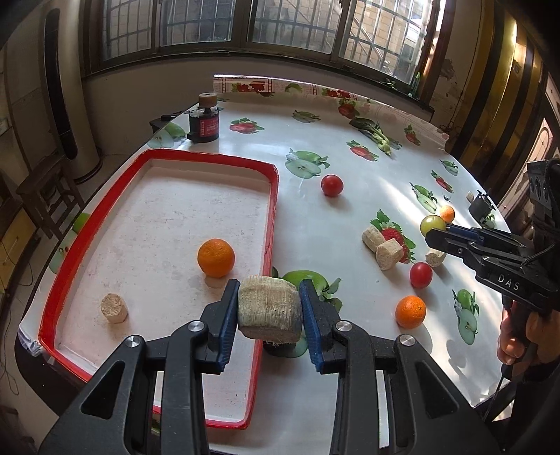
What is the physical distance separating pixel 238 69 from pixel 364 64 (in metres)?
0.835

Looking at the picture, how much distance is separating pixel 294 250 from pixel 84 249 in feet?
0.795

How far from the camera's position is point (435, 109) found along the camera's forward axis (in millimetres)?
1010

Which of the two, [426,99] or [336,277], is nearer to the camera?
[336,277]

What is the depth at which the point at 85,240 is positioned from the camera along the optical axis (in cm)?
17.5

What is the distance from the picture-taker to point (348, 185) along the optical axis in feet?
1.106

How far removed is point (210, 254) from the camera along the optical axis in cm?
18.4

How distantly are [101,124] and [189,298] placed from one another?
6.885 ft

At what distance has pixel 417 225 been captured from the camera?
30.1 centimetres

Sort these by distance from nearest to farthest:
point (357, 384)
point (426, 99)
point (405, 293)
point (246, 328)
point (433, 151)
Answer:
1. point (357, 384)
2. point (246, 328)
3. point (405, 293)
4. point (433, 151)
5. point (426, 99)

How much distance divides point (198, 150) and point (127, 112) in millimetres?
1617

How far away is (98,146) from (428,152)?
248.4cm

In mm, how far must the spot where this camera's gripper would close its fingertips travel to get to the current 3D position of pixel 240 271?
84

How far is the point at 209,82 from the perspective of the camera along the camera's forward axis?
3.820 ft

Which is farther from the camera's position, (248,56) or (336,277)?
(248,56)

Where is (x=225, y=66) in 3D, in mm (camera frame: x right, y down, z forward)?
(-282, -1050, 1080)

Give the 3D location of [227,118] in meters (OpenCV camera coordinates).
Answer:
(-0.100, -0.267, 0.462)

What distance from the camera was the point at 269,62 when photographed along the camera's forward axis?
1.050 m

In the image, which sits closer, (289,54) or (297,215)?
(297,215)

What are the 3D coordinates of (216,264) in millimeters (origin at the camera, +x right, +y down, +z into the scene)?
(-46, 31, 183)

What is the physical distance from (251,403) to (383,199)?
0.343 m

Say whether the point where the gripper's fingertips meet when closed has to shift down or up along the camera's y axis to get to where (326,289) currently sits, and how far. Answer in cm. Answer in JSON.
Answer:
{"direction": "down", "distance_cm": 2.7}

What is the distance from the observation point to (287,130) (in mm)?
447

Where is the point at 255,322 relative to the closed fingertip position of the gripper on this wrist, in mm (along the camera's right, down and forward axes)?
(-6, 8, -38)

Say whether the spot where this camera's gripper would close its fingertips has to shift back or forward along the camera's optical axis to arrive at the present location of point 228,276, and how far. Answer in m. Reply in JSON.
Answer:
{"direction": "forward", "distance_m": 0.073}

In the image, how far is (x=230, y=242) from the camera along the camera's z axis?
231mm

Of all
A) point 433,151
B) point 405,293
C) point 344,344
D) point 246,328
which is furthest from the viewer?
point 433,151
